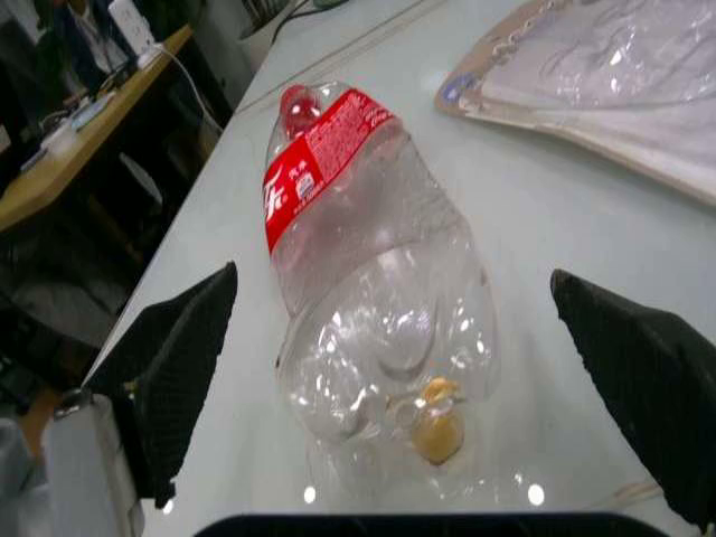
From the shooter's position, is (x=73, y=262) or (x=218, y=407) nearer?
(x=218, y=407)

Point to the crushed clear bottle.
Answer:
[369,280]

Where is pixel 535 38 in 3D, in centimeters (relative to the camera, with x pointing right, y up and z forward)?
(11.5, 10.9, 22.8)

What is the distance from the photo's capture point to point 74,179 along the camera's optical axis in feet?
3.08

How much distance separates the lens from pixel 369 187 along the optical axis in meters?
0.18

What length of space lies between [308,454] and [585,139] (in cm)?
15.9

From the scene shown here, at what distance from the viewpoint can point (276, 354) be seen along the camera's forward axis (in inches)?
7.26

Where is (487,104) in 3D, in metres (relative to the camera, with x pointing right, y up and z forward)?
(0.078, 0.072, 0.213)

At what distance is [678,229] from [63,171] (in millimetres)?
1181

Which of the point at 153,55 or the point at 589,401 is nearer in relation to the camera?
the point at 589,401

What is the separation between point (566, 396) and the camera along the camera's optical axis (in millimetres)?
116

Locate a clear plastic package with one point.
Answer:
(583, 67)

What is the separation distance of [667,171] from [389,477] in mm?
136

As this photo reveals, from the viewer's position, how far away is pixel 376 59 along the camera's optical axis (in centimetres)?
32.6

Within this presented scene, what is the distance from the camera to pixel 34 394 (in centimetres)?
193.9

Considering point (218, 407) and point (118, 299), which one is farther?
point (118, 299)

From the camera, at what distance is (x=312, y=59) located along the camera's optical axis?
404mm

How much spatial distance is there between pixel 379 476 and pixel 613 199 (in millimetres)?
124

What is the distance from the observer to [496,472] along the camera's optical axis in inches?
4.46
